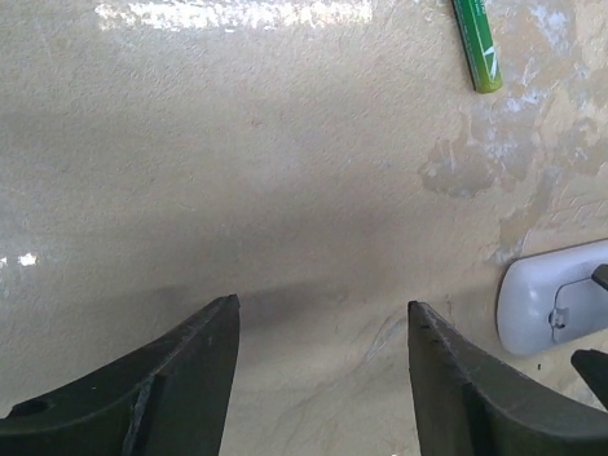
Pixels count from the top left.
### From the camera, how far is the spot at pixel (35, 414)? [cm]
~7.5 cm.

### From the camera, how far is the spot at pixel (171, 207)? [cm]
~16.6 cm.

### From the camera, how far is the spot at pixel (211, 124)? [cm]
~16.4 cm.

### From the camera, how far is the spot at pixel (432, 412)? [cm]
~10.2 cm.

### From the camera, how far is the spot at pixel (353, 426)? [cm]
~21.4 cm.

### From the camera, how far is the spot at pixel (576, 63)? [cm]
~21.3 cm.

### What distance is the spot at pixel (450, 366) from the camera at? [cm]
~9.1 cm.

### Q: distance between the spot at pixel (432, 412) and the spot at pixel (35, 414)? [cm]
~7.1 cm.

